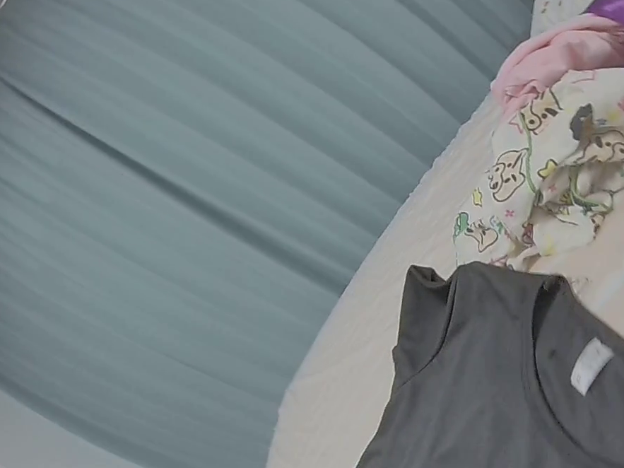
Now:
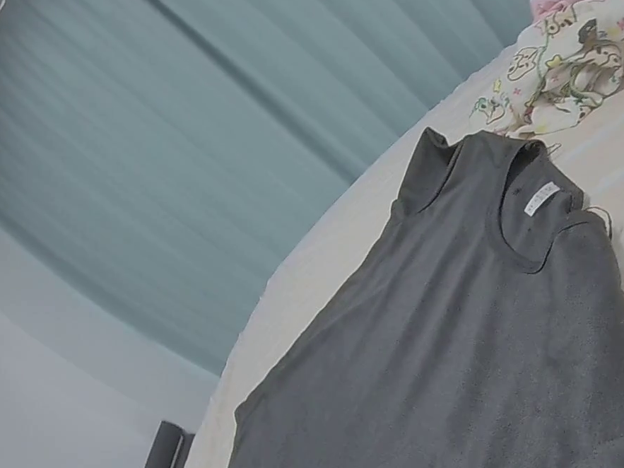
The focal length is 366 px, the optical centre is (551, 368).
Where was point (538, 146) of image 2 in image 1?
[558, 283]
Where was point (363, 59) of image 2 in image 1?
[323, 166]
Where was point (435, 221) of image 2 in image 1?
[453, 385]
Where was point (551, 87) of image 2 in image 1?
[549, 198]
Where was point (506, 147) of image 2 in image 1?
[519, 290]
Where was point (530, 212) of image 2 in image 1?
[581, 387]
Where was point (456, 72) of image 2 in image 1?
[418, 159]
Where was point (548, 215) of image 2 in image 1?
[607, 392]
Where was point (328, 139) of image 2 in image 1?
[307, 253]
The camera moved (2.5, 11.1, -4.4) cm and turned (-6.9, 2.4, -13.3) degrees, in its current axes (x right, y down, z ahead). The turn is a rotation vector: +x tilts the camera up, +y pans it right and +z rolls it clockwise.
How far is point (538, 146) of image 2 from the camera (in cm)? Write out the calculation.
Match in image 1: (558, 283)
Lens distortion: too large to triangulate
Depth by eye ≈ 30.9 cm
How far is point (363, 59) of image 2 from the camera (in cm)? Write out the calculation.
Match in image 1: (323, 166)
Lens distortion: too large to triangulate
Depth by eye ≈ 108.8 cm
